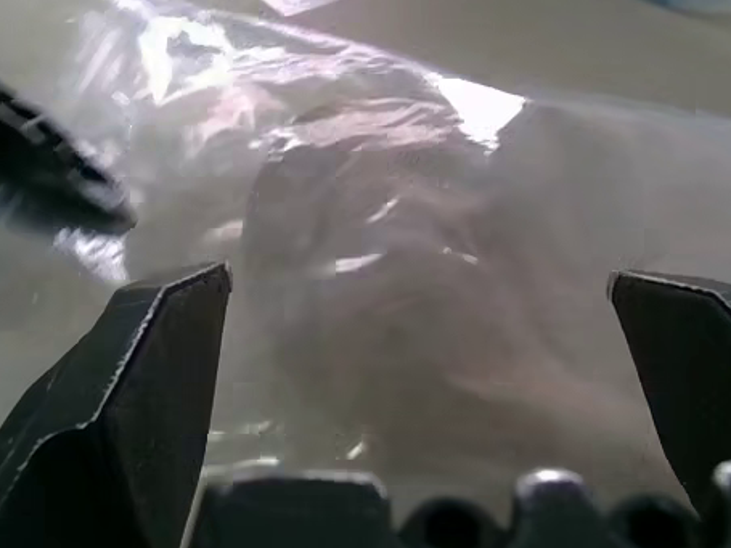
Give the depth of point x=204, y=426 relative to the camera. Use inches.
3.3 inches.

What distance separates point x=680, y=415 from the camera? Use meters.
0.081 meters.

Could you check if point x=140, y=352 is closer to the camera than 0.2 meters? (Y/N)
Y.

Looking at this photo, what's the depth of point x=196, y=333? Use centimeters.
8.4 centimeters.

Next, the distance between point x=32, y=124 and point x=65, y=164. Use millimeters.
14 millimeters.

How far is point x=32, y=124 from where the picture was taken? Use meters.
0.179 meters.

